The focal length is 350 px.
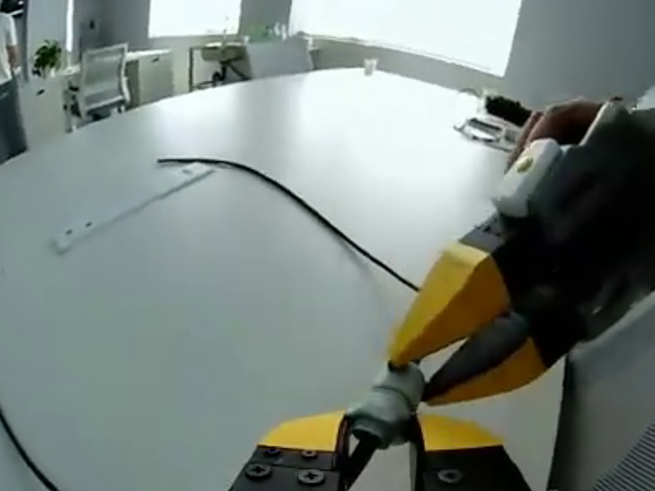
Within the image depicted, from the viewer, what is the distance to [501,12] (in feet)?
5.605

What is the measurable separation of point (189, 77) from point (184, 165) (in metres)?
2.875

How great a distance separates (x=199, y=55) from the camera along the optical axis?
281.4 centimetres

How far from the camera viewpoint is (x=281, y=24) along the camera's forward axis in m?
2.526

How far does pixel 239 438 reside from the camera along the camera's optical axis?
223 millimetres

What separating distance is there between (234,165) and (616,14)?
7.640 feet

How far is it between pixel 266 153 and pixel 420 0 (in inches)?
84.47

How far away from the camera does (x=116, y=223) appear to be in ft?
1.419

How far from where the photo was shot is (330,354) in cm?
29.4

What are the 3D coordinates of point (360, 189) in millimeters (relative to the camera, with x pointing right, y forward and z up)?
(52, 559, 89)

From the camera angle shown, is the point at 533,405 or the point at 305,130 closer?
the point at 533,405

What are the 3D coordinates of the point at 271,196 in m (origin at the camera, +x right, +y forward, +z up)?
(-0.084, 0.514, 0.072)

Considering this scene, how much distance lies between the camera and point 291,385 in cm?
26.6

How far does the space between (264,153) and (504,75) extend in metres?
1.964

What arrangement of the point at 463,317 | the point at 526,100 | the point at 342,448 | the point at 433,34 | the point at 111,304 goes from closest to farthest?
the point at 342,448 → the point at 463,317 → the point at 111,304 → the point at 526,100 → the point at 433,34

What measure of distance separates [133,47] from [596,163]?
5.397 m

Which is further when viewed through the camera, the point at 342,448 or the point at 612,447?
the point at 612,447

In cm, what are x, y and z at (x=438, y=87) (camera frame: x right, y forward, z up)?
(59.7, 176.3, 89.9)

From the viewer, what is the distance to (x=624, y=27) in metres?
1.228

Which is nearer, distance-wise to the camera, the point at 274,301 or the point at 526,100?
the point at 274,301

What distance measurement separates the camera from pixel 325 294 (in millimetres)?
356

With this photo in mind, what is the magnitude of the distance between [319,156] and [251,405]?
509mm

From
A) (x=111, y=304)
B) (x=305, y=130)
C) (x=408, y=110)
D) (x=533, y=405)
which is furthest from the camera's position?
(x=408, y=110)
